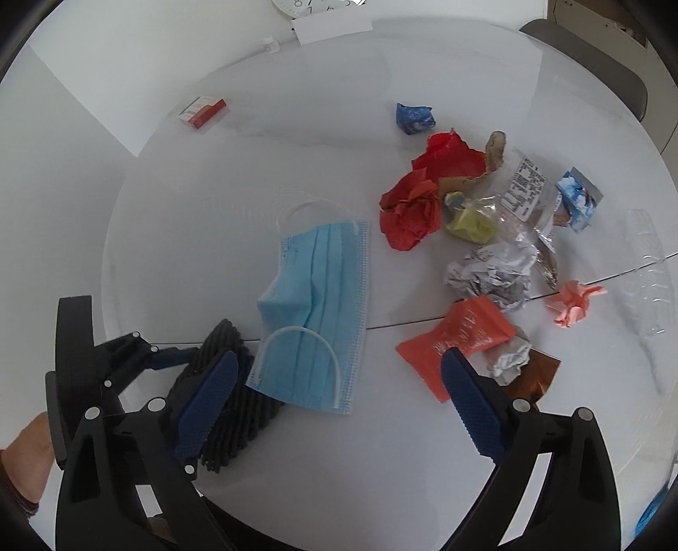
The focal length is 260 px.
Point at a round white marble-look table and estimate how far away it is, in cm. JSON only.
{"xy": [263, 177], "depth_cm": 29.4}
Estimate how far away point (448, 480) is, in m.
0.147
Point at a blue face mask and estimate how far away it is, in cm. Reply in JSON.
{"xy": [316, 305], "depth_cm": 19.7}
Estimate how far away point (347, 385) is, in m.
0.193
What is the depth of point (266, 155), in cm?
30.9
